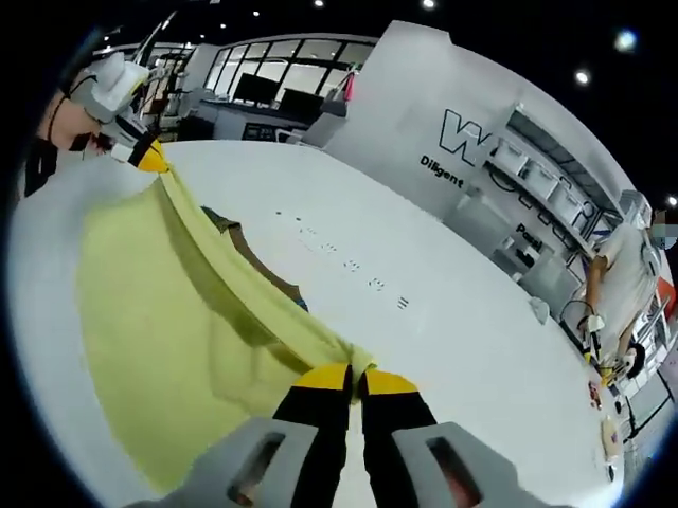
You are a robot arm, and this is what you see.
Query: Which is further into the scene, the point at (513, 205) or the point at (496, 405)?
Result: the point at (513, 205)
Query: Which is further into the scene, the point at (425, 275) or the point at (447, 140)?
Result: the point at (447, 140)
Query: Which is further into the scene, the point at (210, 277) or the point at (210, 405)?
Result: the point at (210, 277)
